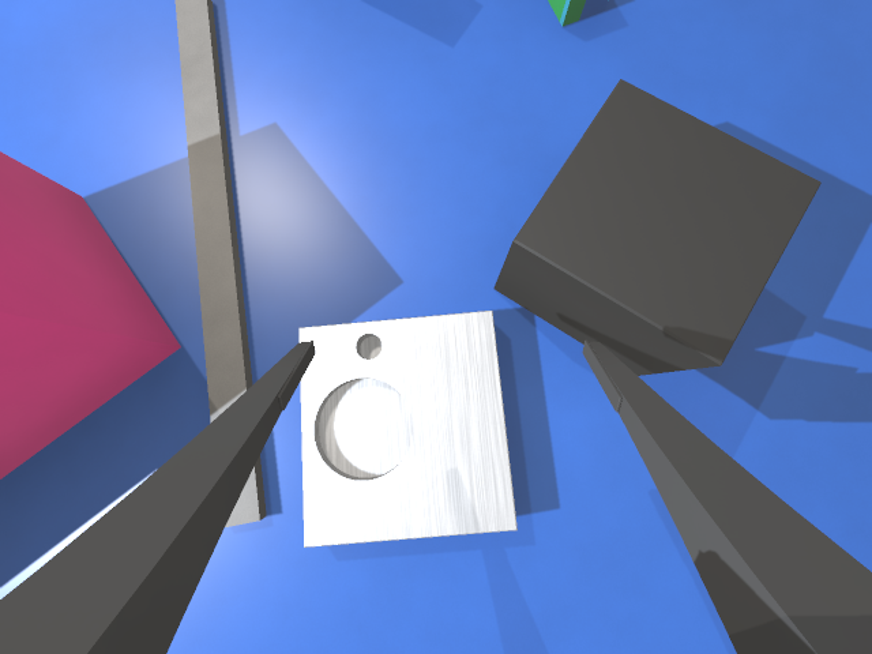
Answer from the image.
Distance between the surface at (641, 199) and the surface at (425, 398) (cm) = 11.5
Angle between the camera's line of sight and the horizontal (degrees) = 80
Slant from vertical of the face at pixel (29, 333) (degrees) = 0
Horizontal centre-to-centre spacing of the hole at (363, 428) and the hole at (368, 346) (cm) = 3.6
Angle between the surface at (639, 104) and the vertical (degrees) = 90
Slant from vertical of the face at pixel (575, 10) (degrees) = 0
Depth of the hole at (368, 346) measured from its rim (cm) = 0.9
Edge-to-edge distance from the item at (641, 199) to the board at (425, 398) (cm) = 1.4
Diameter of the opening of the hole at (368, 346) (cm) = 1.2
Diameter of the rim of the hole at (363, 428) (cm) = 4.4
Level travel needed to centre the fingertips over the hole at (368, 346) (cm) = 3.7
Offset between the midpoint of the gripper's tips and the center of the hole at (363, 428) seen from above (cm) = 4.6
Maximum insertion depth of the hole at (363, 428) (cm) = 0.6
